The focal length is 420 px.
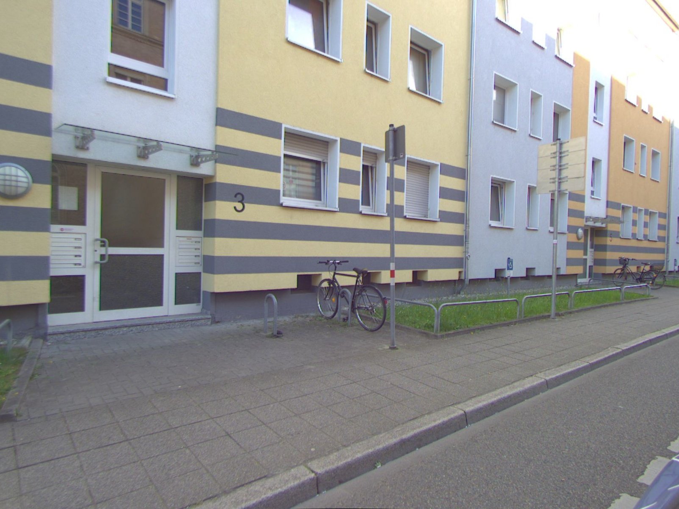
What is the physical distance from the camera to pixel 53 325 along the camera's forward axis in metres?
5.51

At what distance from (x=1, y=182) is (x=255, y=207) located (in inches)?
128

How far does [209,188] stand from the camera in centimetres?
671

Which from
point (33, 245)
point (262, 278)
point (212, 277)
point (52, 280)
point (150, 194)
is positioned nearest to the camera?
point (33, 245)

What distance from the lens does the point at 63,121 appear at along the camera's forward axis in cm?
528

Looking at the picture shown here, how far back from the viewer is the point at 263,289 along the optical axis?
7299 millimetres

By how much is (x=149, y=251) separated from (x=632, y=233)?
19.4 meters

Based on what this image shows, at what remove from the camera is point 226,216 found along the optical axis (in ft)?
21.9

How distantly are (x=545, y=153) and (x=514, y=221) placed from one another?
150 inches

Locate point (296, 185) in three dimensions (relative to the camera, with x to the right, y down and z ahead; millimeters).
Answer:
(-822, -1261, 8014)

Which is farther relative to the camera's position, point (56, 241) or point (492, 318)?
point (492, 318)

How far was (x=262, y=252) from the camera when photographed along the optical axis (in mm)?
7079

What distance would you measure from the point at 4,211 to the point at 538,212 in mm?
13142

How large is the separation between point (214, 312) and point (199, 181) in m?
2.05

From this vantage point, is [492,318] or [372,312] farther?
[492,318]

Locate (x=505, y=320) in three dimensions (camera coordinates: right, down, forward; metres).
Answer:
(2.97, 1.14, 7.48)

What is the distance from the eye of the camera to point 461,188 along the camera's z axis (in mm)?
10689

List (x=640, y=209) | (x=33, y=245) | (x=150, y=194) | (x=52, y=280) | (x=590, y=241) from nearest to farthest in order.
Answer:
(x=33, y=245), (x=52, y=280), (x=150, y=194), (x=590, y=241), (x=640, y=209)

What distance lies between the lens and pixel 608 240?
16410mm

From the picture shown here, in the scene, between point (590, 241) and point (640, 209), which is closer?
point (590, 241)

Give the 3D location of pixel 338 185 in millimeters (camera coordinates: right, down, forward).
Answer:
(-17, -1270, 8105)

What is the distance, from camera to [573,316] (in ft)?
28.2

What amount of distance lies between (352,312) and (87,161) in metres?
4.37
